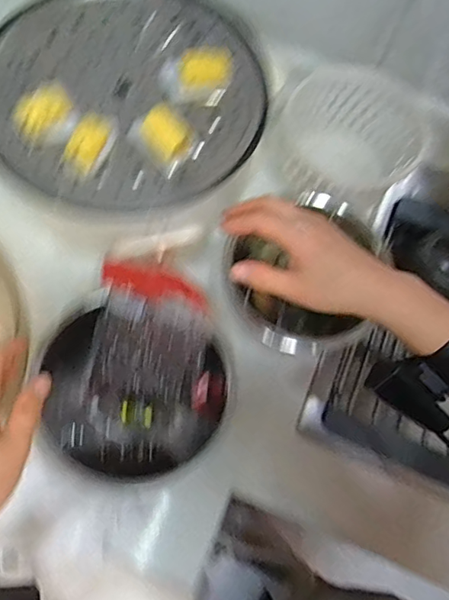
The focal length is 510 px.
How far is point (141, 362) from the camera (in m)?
0.584
